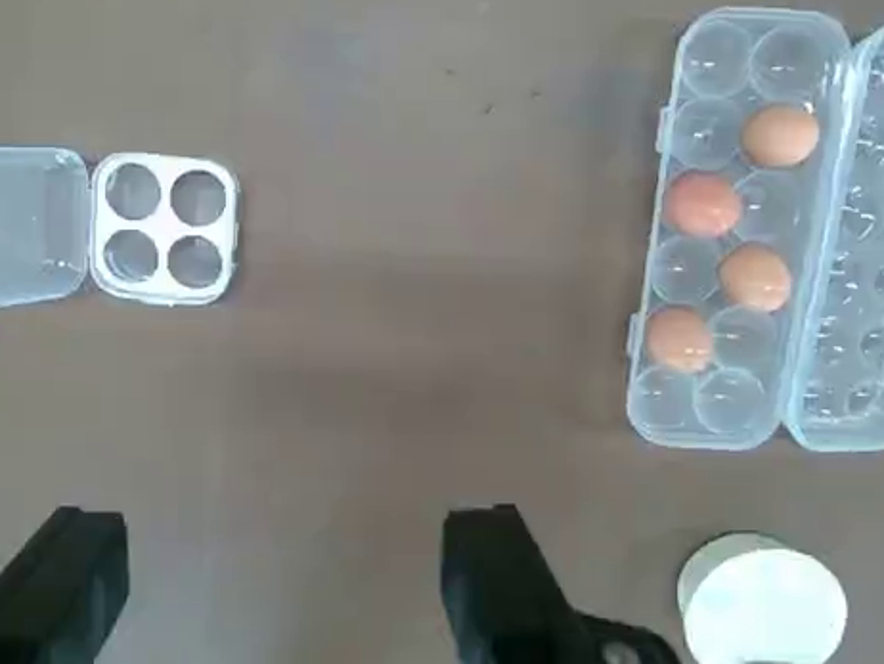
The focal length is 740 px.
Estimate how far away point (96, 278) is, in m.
0.520
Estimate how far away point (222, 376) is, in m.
0.577
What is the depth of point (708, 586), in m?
0.554
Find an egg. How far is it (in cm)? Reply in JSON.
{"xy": [754, 276], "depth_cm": 50.1}
